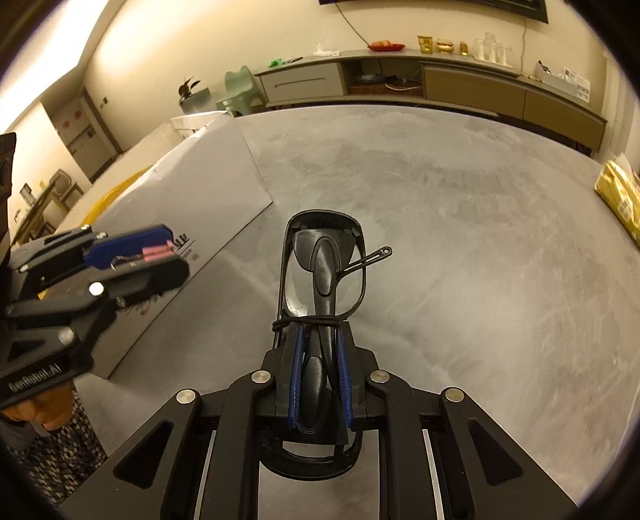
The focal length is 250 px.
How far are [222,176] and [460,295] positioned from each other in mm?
228

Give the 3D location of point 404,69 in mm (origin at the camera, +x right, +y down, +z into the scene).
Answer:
(564, -1258, 1137)

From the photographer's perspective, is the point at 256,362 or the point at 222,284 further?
the point at 222,284

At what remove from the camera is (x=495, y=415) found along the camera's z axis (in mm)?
106

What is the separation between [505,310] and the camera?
5.68 inches

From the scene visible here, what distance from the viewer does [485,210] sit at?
20.0 cm

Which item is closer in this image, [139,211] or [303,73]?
[139,211]

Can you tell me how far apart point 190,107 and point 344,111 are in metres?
2.191

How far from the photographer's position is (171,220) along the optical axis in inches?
7.37

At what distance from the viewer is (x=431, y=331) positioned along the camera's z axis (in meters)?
0.155

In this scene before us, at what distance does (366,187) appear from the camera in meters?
0.256

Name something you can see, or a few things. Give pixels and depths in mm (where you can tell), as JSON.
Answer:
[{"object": "folded black glasses", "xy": [324, 260]}, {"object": "grey bench", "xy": [460, 240], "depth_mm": 189}]

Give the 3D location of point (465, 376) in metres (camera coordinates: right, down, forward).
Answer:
(0.098, 0.074, 0.129)

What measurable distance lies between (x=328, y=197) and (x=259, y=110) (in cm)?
202.6

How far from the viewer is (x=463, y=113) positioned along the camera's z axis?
101.3cm

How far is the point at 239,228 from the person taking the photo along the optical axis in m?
0.256

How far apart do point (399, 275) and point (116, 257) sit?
197 millimetres

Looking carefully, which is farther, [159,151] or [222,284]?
[159,151]
